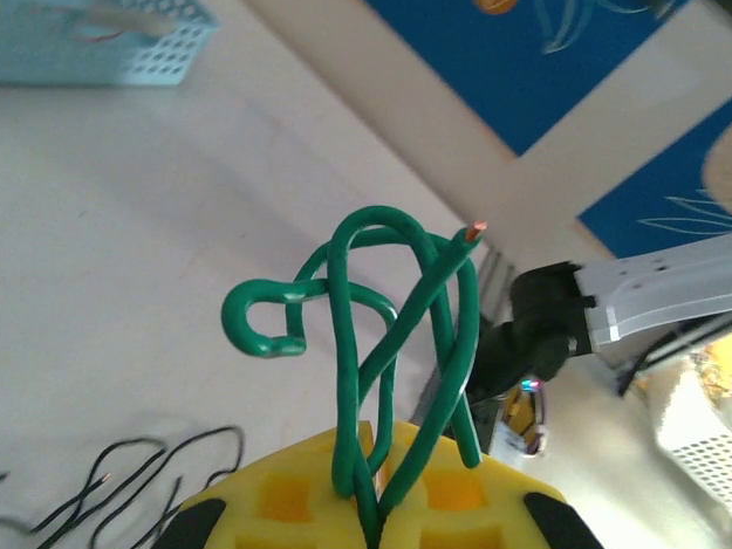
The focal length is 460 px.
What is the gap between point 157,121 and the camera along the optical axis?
0.437m

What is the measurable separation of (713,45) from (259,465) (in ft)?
2.364

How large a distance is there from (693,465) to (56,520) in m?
0.756

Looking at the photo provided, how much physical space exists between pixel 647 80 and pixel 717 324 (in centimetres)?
36.0

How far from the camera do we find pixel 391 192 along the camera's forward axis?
0.652 metres

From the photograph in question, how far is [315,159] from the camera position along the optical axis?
1.886 ft

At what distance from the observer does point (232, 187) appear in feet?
1.465

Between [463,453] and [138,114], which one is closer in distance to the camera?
[463,453]

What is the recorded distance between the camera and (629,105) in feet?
2.006

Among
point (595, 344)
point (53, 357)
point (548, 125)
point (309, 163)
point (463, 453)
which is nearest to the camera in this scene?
point (463, 453)

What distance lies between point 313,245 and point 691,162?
524mm

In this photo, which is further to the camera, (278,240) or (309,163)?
(309,163)

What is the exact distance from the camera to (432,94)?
0.704 meters

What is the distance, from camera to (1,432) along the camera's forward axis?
0.746 feet

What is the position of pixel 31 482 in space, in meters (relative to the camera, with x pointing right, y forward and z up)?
(-0.163, 0.223, -0.102)

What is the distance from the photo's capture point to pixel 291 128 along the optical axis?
58.6 cm

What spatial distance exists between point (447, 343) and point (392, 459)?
1.00 inches

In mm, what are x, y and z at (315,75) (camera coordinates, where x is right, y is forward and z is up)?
(-81, 736, 319)

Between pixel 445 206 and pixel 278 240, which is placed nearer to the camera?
pixel 278 240

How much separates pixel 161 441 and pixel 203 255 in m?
0.155

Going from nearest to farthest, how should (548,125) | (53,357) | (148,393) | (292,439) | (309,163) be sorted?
(53,357), (148,393), (292,439), (309,163), (548,125)

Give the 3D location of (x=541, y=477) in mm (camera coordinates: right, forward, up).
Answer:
(183, 476, -211)

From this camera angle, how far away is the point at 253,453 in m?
0.300
